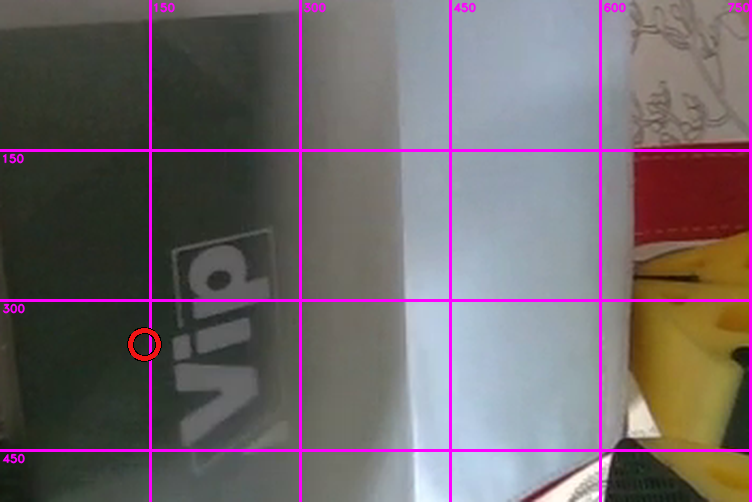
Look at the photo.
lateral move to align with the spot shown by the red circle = left by 2 centimeters
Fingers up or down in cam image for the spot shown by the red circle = up
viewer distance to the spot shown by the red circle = 10 centimeters
